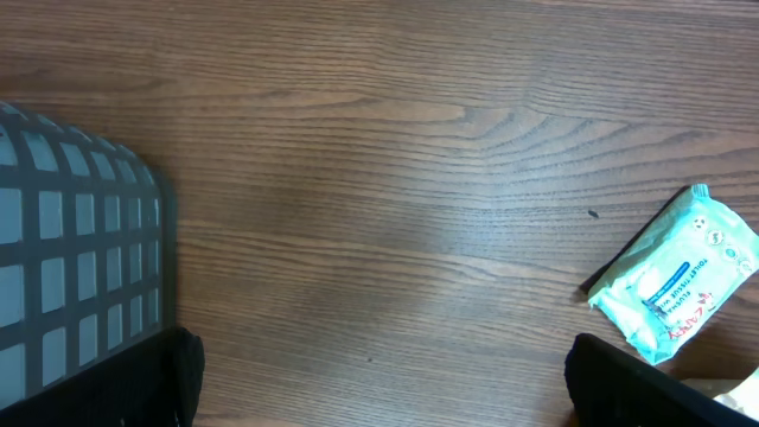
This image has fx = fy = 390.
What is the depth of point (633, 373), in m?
0.072
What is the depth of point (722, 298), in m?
0.278
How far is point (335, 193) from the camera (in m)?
0.325
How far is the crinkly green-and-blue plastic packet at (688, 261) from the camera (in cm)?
29.0
